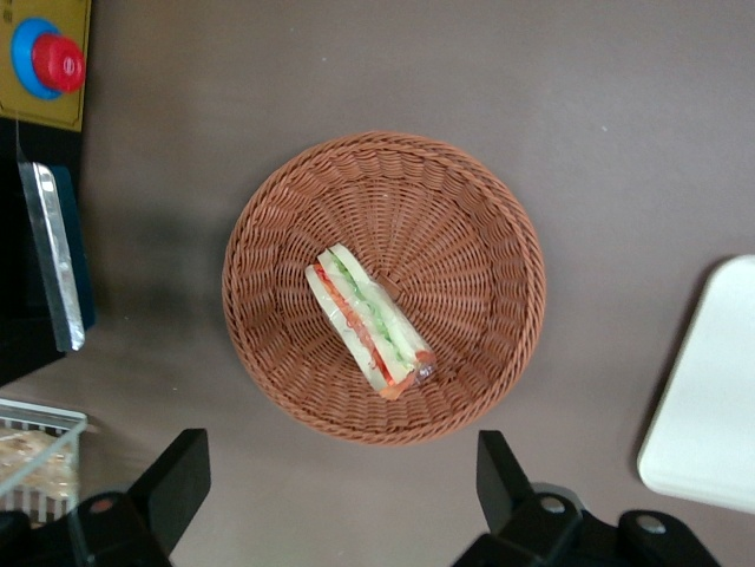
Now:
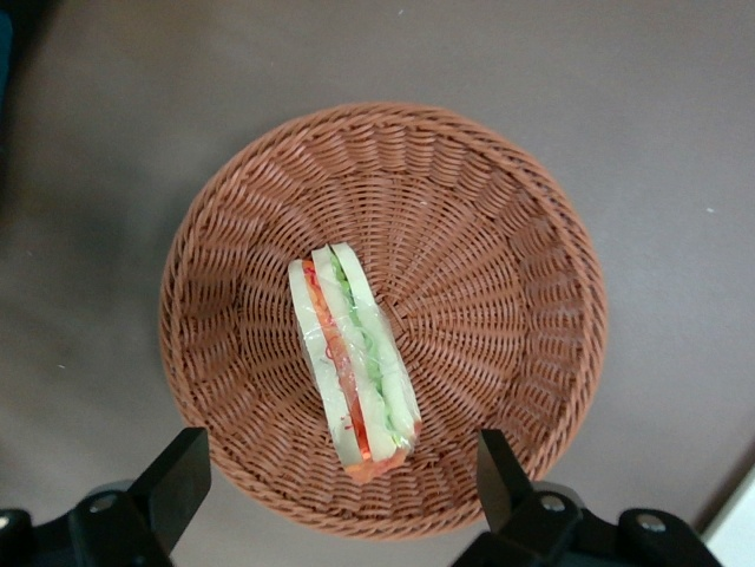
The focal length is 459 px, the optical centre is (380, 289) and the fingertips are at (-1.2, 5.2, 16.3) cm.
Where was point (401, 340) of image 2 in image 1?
[401, 298]
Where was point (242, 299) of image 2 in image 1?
[281, 304]
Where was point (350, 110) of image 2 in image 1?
[311, 153]
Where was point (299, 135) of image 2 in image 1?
[281, 182]
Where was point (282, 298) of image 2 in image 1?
[308, 295]
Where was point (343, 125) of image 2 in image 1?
[309, 165]
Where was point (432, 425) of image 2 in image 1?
[443, 351]
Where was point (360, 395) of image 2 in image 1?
[376, 345]
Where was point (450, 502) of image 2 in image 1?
[469, 400]
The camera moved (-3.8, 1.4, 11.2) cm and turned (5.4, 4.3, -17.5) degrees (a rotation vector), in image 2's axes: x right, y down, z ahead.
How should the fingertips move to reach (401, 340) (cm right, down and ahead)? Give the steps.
Same point in image 1: (401, 298)
Lens distortion: small
With the camera's turn undone = (401, 298) rotated by (-5.4, -4.3, 17.5) degrees = (357, 342)
Shift in x = 357 − 401 = -44 px
Pixels from centre = 357 − 380 = -23 px
Depth = (focal length × move right − pixels from centre × move ahead) / shift = (459 × (-3.8) − (-23) × 11.2) / (-44) = (-1744.2 − (-257.6)) / (-44) = -1486.6 / (-44) = 33.8 cm
Right of the camera = (x − centre x) × depth / focal length = (401 − 380) × 33.8 / 459 = 1.5 cm
Down from the camera = (y − centre y) × depth / focal length = (340 − 289) × 33.8 / 459 = 3.8 cm
From the fingertips = (right, down, depth) − fingertips = (1.5, 3.8, 33.8) − (-1.2, 5.2, 16.3) = (2.7, -1.4, 17.5) cm
Would the fingertips close on that exact spot? no
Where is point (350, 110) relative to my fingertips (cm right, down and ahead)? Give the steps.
Same point in image 1: (311, 153)
Lens distortion: small
With the camera's turn undone = (311, 153) rotated by (-5.4, -4.3, 17.5) degrees = (315, 178)
Shift in y = 178 − 110 = 68 px
Pixels from centre = 178 − 289 = -111 px
Depth = (focal length × move down − pixels from centre × move ahead) / shift = (459 × 1.4 − (-111) × 11.2) / 68 = (642.6 − (-1243.2)) / 68 = 1885.8 / 68 = 27.7 cm
Right of the camera = (x − centre x) × depth / focal length = (350 − 380) × 27.7 / 459 = -1.8 cm
Down from the camera = (y − centre y) × depth / focal length = (110 − 289) × 27.7 / 459 = -10.8 cm
From the fingertips = (right, down, depth) − fingertips = (-1.8, -10.8, 27.7) − (-1.2, 5.2, 16.3) = (-0.6, -16.0, 11.4) cm
Would the fingertips close on that exact spot? no
